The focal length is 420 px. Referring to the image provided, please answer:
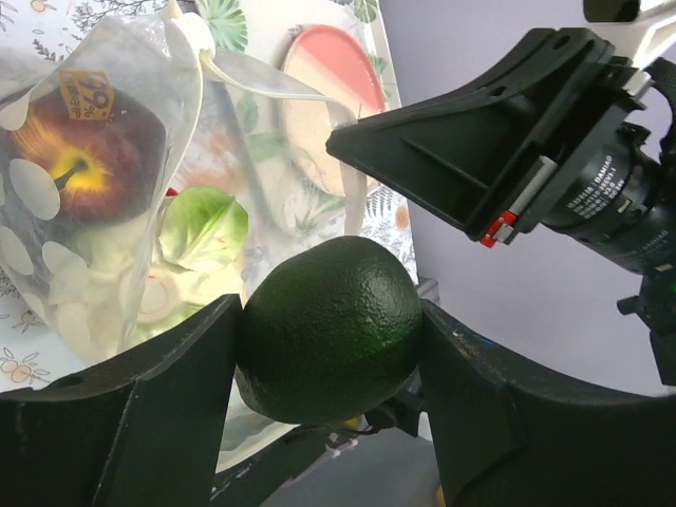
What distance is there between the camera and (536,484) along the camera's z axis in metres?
0.065

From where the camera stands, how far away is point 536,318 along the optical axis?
0.673 m

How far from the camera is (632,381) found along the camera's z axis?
2.014 feet

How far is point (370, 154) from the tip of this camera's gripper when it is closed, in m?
0.091

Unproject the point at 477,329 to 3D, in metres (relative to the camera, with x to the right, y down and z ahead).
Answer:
(0.269, 0.130, 0.751)

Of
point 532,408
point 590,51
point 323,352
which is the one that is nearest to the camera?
point 532,408

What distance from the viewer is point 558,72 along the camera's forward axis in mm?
181

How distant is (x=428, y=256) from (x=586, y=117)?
581 millimetres

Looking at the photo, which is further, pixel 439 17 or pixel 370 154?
pixel 439 17

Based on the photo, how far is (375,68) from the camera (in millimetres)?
594

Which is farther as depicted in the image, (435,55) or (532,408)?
(435,55)

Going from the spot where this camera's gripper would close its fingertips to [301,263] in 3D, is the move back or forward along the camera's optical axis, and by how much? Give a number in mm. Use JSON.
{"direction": "back", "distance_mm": 24}

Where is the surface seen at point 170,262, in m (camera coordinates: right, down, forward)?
(-0.089, 0.003, 0.231)

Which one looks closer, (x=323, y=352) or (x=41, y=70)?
(x=323, y=352)

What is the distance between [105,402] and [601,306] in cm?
69.5

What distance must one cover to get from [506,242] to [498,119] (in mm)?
59

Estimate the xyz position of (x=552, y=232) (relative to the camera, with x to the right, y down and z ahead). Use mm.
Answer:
(330, -36, 608)

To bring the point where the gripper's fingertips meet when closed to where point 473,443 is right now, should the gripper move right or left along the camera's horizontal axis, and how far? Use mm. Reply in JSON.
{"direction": "right", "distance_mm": 32}

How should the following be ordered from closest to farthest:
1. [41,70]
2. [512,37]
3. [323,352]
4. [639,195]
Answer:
[323,352] → [639,195] → [41,70] → [512,37]

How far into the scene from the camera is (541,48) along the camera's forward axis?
190 mm

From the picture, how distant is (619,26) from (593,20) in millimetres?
21

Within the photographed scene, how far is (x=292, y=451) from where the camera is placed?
0.516m

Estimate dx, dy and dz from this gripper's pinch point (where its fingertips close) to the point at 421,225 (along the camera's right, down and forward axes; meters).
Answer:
(0.167, -0.075, 0.594)

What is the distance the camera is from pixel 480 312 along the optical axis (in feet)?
2.409

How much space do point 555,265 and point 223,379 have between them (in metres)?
0.621

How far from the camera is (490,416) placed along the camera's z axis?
7.8 centimetres

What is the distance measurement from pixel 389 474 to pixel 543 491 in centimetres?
66.1
